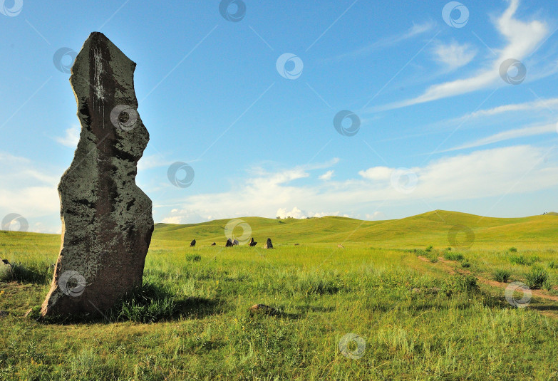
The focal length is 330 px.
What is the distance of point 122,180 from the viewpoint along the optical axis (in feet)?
29.4

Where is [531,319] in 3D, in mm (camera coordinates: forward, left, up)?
(8315, -6278, -3205)

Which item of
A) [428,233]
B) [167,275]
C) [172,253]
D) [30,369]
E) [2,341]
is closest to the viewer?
[30,369]

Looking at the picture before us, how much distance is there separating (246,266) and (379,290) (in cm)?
673

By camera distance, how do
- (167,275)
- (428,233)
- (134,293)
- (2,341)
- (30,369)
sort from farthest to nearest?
(428,233), (167,275), (134,293), (2,341), (30,369)

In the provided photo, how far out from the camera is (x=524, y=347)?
660 cm

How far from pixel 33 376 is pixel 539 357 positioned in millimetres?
8627

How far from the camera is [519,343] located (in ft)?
22.4

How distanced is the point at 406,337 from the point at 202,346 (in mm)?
3993

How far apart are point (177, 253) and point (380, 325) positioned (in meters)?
19.2

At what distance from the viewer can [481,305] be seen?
9721 millimetres

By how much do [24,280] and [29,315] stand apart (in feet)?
12.4

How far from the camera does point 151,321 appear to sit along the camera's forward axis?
7785mm

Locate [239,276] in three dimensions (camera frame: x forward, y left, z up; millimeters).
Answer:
(12792, 1499, -3304)

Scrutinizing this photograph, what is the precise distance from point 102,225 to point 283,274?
280 inches

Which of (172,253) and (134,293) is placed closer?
(134,293)

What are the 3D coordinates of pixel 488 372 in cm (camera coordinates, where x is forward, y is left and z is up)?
(556, -348, -302)

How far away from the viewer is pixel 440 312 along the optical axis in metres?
8.96

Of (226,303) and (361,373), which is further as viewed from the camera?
(226,303)

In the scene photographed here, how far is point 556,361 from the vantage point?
6.07 meters

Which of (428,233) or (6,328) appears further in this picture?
(428,233)

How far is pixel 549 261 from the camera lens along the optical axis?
1890 centimetres

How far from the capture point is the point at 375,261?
1997cm
